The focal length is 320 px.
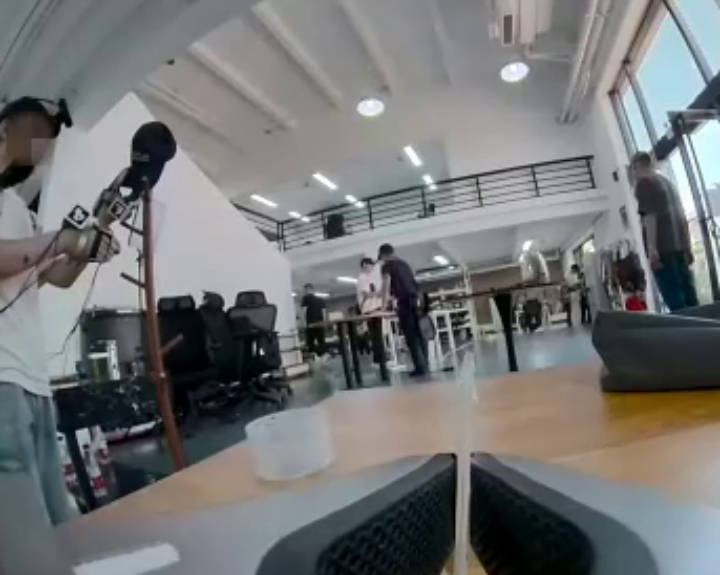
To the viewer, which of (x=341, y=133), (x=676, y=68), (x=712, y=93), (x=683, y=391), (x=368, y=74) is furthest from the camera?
(x=341, y=133)

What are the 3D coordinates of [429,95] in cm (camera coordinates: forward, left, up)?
(533.8, -109.6, 358.0)

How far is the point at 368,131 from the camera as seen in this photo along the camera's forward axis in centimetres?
573.4

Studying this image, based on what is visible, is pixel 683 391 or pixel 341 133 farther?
pixel 341 133

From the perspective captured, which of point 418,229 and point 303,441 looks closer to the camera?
point 303,441

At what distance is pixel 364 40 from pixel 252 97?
6.572 feet

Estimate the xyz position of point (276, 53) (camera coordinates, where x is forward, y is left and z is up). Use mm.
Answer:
(4380, 1451, 3463)

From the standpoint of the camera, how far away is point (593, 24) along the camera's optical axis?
2.83m

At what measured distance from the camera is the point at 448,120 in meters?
5.42

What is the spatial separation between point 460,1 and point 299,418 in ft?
16.88

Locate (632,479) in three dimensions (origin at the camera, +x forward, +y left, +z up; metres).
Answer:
(0.166, -0.206, -0.158)

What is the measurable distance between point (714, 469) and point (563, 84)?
22.553 ft

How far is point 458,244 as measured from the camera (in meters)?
5.82

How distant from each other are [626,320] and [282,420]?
0.52 metres

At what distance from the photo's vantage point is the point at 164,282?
3.18 m

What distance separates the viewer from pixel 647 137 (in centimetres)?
309.6

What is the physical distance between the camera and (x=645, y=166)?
1.64 metres

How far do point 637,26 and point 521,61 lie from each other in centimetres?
195.9

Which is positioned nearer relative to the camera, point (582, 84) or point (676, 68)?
point (676, 68)

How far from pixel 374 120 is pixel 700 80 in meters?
5.11

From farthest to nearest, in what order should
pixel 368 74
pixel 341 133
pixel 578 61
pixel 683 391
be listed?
pixel 341 133 > pixel 368 74 > pixel 578 61 > pixel 683 391

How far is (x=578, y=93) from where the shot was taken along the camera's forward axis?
13.807 feet

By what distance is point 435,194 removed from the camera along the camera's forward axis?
5.84 meters
